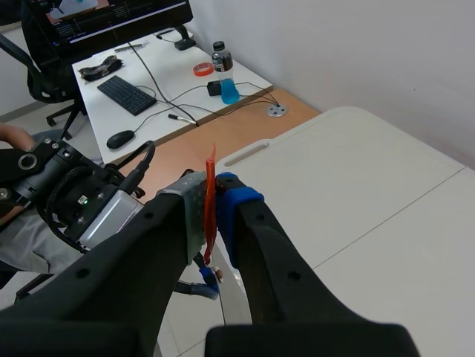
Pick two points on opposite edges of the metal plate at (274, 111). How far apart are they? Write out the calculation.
True size ≈ 7.2 cm
Opposite edges: (267, 111), (287, 109)
Size in pixels = √((287 − 267)² + (111 − 109)²) = 20 px
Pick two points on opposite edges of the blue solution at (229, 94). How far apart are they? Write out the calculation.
True size ≈ 9.1 cm
Opposite edges: (229, 79), (230, 103)
Size in pixels = √((230 − 229)² + (103 − 79)²) = 24 px
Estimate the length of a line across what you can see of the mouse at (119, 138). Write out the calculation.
True size ≈ 10.1 cm
Opposite edges: (108, 146), (132, 131)
Size in pixels = √((132 − 108)² + (146 − 131)²) = 28 px
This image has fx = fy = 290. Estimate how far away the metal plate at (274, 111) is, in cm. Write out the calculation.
Distance from the camera = focal length × true size ÷ size in pixels = 290 × 7.2 ÷ 20 = 104.4 cm
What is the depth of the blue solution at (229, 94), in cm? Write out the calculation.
Distance from the camera = focal length × true size ÷ size in pixels = 290 × 9.1 ÷ 24 = 110.0 cm
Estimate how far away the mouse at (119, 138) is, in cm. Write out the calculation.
Distance from the camera = focal length × true size ÷ size in pixels = 290 × 10.1 ÷ 28 = 104.6 cm
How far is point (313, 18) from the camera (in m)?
0.81
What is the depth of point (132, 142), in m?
1.05
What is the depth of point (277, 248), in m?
0.07
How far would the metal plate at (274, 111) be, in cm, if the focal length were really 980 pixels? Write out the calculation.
Distance from the camera = focal length × true size ÷ size in pixels = 980 × 7.2 ÷ 20 = 352.8 cm
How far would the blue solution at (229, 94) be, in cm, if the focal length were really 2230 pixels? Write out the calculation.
Distance from the camera = focal length × true size ÷ size in pixels = 2230 × 9.1 ÷ 24 = 845.5 cm
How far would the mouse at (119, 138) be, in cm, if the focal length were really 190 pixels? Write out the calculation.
Distance from the camera = focal length × true size ÷ size in pixels = 190 × 10.1 ÷ 28 = 68.5 cm
